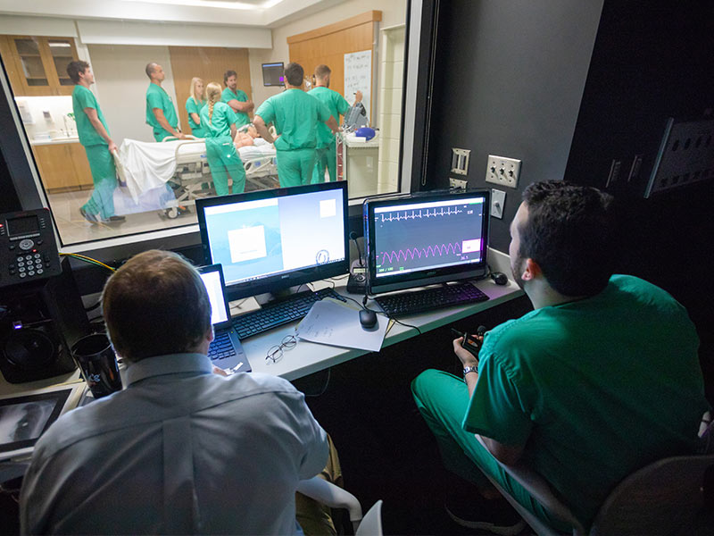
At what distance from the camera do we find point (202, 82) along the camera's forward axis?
478 cm

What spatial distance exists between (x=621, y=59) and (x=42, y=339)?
83.9 inches

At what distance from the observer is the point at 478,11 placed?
165 centimetres

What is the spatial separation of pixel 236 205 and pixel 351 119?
340 centimetres

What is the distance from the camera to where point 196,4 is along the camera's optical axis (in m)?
5.52

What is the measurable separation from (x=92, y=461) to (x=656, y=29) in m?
2.20

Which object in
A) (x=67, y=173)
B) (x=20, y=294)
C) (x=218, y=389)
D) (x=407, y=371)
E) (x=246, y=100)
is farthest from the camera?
(x=246, y=100)

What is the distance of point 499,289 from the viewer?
1654 mm

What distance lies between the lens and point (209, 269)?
1.21m

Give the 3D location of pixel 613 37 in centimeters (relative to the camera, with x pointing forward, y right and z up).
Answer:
(135, 91, 82)

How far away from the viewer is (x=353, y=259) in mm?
1926

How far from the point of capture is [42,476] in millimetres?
546

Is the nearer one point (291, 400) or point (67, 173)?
point (291, 400)

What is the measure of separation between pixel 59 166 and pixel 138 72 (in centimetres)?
290

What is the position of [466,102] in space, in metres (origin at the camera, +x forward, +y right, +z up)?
(1.80, 0.52, 0.79)

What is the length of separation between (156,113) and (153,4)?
2.37 m

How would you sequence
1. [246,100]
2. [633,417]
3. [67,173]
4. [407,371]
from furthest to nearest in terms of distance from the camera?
[246,100], [67,173], [407,371], [633,417]

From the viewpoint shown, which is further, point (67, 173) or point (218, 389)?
point (67, 173)

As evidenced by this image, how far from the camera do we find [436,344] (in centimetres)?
212

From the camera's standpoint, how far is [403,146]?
2.09 m

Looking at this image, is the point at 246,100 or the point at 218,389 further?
the point at 246,100

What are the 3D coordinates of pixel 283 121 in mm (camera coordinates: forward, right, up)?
(3373, -656, 1309)

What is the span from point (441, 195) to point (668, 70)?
45.4 inches
